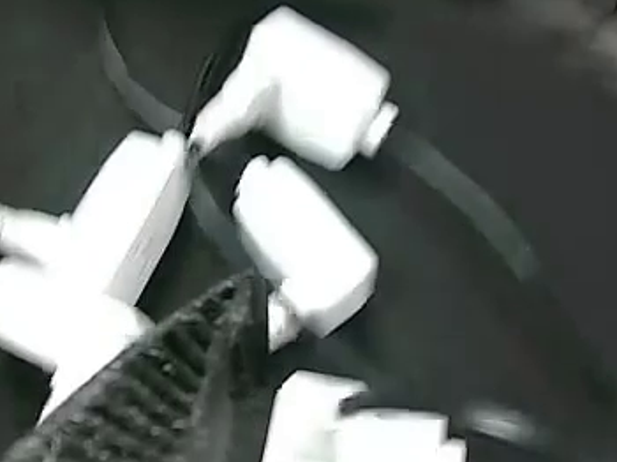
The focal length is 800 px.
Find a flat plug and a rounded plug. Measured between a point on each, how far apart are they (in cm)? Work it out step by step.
Flat plug: pixel (358, 450), depth ≈ 23.6 cm
Rounded plug: pixel (302, 242), depth ≈ 24.3 cm
Difference in the image plane ≈ 6.3 cm
Depth difference = 24.3 - 23.6 = 0.7 cm
Distance = √(difference in the image plane² + depth difference²) = √(6.3² + 0.7²) = 6.3 cm
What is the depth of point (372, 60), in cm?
30.3
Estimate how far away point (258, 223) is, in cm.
24.9
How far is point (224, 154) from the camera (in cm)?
27.7
